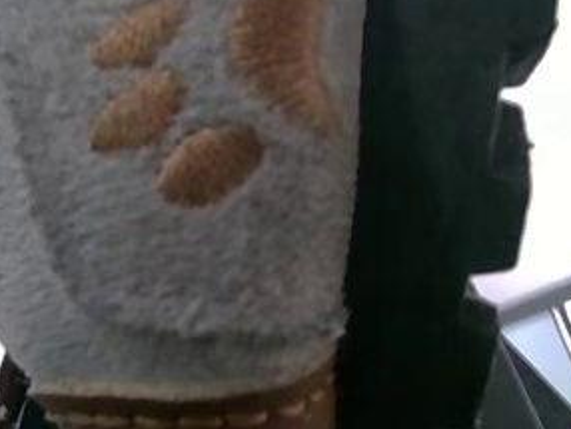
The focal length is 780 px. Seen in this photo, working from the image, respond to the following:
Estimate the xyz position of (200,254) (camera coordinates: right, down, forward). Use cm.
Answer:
(-0.6, 0.3, 5.6)

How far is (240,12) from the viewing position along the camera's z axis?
0.055 m

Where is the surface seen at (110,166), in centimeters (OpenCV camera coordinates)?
(-1.3, -0.4, 5.5)

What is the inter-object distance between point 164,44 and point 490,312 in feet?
0.108

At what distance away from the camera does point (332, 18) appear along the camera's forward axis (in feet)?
0.188

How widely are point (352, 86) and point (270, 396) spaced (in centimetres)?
2.4

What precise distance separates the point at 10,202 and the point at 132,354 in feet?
0.047

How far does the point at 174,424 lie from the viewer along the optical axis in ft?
0.185

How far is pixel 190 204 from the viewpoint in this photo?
0.182 ft

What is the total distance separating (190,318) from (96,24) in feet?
0.072

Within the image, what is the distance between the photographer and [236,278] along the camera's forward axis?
0.184 ft

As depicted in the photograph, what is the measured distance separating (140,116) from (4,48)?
1.1cm

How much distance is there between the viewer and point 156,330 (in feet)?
0.183

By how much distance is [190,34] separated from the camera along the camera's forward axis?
0.055 meters

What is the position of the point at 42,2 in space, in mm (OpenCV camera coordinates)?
(-18, -15, 55)

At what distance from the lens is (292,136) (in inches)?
2.23

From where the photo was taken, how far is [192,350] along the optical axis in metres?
0.056
